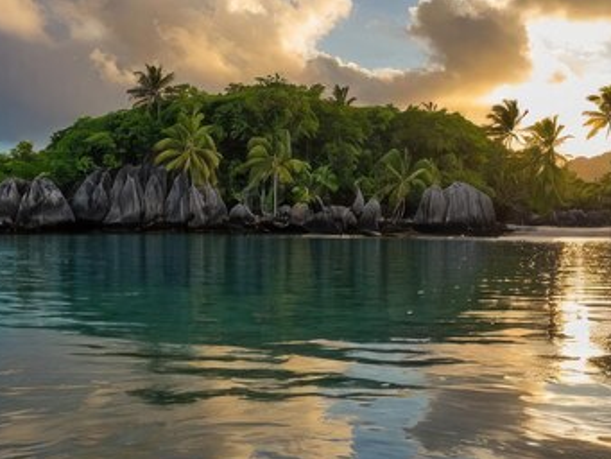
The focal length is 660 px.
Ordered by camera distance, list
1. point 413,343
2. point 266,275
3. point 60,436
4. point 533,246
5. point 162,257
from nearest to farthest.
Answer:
point 60,436, point 413,343, point 266,275, point 162,257, point 533,246

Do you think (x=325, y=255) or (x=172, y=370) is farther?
(x=325, y=255)

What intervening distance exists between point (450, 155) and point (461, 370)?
241 ft

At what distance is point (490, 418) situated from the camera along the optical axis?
657 centimetres

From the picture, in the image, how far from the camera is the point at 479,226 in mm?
67256

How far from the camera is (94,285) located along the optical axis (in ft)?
63.3

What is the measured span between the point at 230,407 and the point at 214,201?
6173cm

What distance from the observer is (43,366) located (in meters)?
8.32

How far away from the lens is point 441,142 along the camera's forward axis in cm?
8041

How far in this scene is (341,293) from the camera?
724 inches

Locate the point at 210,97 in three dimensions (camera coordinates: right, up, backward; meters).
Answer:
(-11.36, 15.68, -77.17)

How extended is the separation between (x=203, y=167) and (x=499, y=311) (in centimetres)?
5343

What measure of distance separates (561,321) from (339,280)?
920cm

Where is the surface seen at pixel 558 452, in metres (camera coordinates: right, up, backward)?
(1.97, -1.77, -5.58)

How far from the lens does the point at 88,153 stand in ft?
241

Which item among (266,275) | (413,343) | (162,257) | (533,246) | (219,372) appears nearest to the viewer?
(219,372)

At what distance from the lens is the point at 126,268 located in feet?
85.0

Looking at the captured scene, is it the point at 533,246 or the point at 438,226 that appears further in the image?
the point at 438,226

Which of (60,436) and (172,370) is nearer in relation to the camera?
(60,436)

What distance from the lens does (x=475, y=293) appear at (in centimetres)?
1899

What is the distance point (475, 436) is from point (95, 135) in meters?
71.7

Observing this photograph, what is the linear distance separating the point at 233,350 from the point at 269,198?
6079 cm

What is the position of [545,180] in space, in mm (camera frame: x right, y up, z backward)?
(28165, 5913, -83796)
